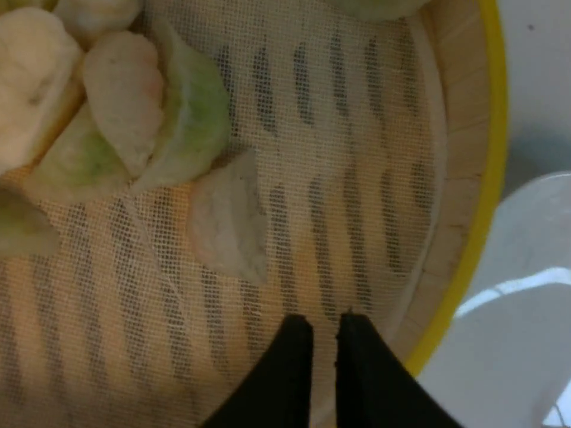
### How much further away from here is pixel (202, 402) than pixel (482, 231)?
around 2.5 cm

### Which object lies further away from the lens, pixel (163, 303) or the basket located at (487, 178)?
pixel (163, 303)

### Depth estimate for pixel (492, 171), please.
around 16.1 cm

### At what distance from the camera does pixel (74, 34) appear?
around 17.0 cm

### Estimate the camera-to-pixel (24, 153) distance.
around 17.1 cm

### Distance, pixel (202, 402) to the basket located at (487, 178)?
around 12.0 cm

